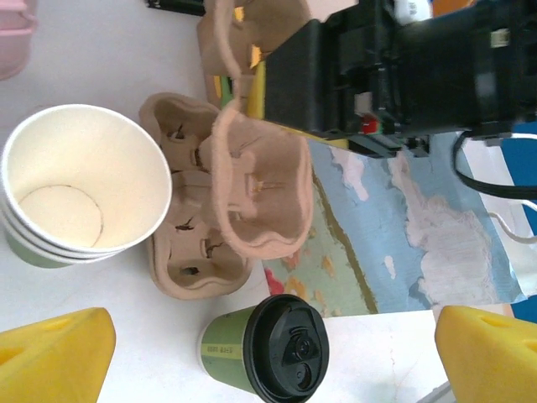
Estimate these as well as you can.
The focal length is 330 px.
the pulp cup carrier @ x=262, y=180 left-right offset from the jaws: Left by 0.9 cm.
the pulp cup carrier @ x=262, y=180 along-axis offset from the gripper tips: 18.2 cm.
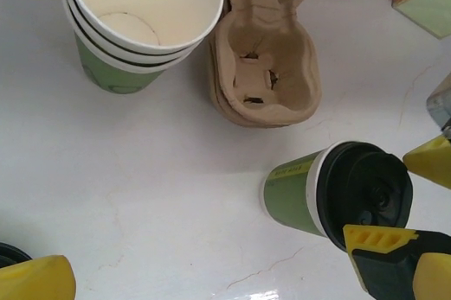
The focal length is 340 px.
the takeout coffee @ x=307, y=194 left-right offset from the jaws: Right by 5.2 cm.
the pulp cup carrier @ x=262, y=68 along-axis offset from the gripper tips: 28.2 cm.
